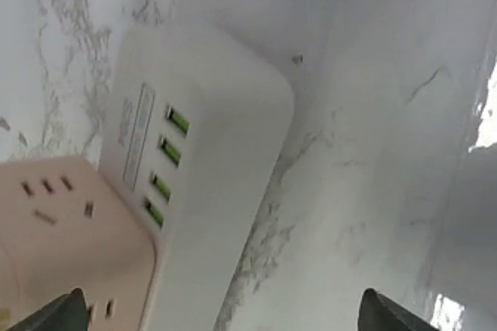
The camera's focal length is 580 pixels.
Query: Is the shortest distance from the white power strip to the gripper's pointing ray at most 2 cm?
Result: no
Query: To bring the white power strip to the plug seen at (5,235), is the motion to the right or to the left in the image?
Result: left
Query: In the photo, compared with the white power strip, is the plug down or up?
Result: down
